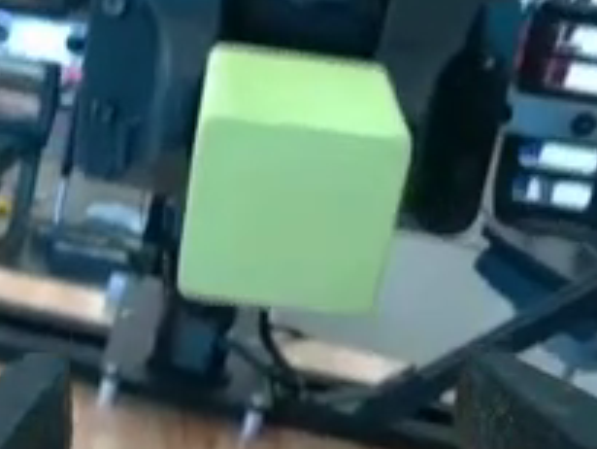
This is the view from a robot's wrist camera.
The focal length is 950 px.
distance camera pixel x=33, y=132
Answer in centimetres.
about 22.7 centimetres
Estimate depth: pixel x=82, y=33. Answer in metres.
about 0.216 metres
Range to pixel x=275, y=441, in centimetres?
about 67.8 centimetres
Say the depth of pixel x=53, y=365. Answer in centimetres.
about 9.8 centimetres
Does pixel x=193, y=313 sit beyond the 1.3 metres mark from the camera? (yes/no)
no
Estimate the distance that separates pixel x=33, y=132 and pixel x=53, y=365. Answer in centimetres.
about 14.0 centimetres
